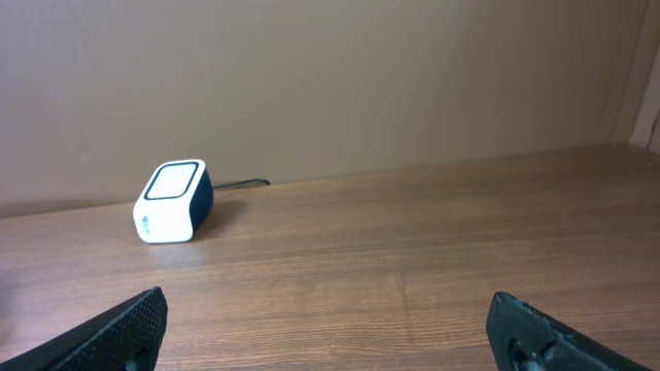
The white barcode scanner at pixel (175, 201) has a depth from the camera of 48.1 centimeters.
The real-world width of the white barcode scanner at pixel (175, 201) is close to 11.0 centimeters.
